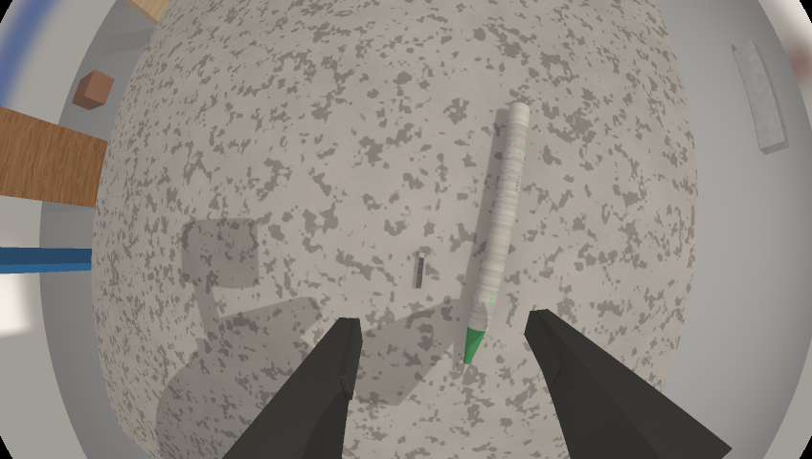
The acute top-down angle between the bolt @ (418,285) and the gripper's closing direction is 83 degrees.
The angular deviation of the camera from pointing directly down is 6 degrees.
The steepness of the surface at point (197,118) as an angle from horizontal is 0 degrees.
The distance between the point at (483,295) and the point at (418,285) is 33 millimetres.
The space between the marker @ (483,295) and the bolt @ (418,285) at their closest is 27 millimetres.
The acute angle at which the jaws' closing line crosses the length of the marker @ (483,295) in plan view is 76 degrees.
